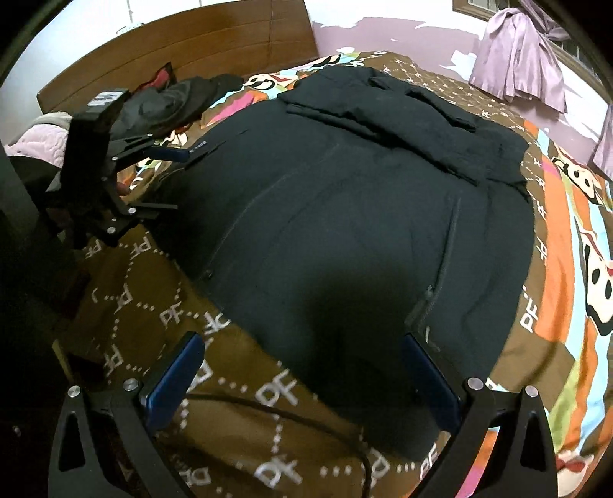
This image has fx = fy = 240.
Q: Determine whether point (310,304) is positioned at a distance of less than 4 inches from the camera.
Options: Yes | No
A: No
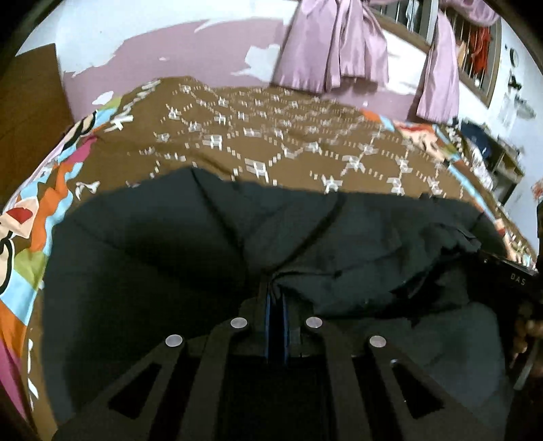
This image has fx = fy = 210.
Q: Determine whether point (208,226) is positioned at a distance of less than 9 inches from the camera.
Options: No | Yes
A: Yes
